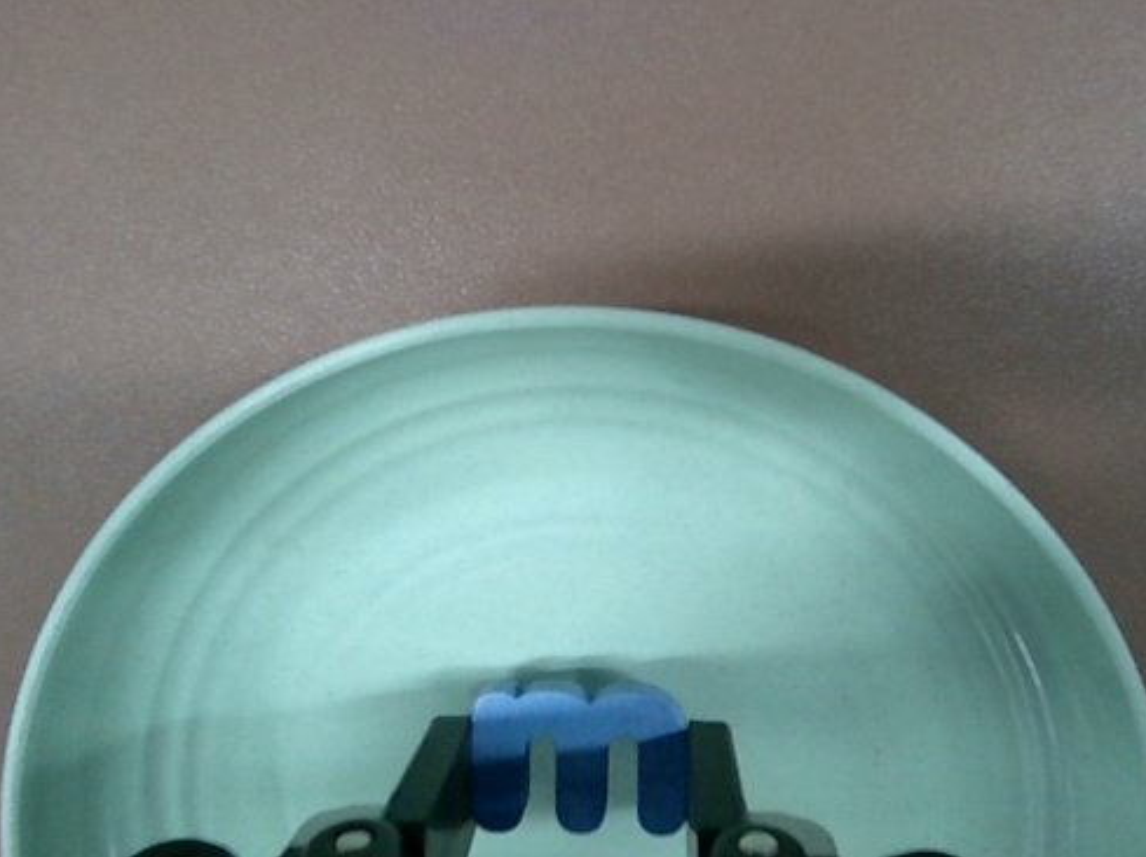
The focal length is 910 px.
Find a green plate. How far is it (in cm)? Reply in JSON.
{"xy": [683, 504], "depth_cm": 16.5}
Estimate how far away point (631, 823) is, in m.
0.176
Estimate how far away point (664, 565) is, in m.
0.168
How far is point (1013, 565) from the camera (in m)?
0.149
